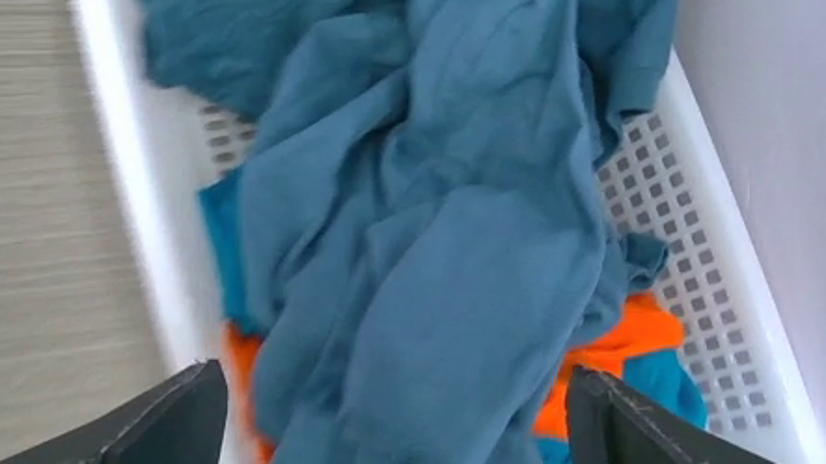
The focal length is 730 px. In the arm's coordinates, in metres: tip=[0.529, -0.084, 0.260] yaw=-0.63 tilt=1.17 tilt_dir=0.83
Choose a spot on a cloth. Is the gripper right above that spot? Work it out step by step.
Cloth: at (431, 248)
Going straight down, the gripper lands at: (315, 434)
Gap right in the image ≈ 0.035 m
Gap up in the image ≈ 0.065 m
Image right, in the arm's axes = (cos(yaw), sin(yaw)) = (cos(-0.63), sin(-0.63)) = (0.808, -0.589)
Image up, in the arm's axes = (-sin(yaw), cos(yaw)) = (0.589, 0.808)
Move = gap right × image right + gap up × image up = 0.035 × (0.808, -0.589) + 0.065 × (0.589, 0.808) = (0.067, 0.032) m
Target = tip + move = (0.529, -0.084) + (0.067, 0.032) = (0.596, -0.052) m
Length of the move = √(0.067² + 0.032²) = 0.074 m
Lined up (within 0.02 m)? 0.074 ≥ 0.02, so no
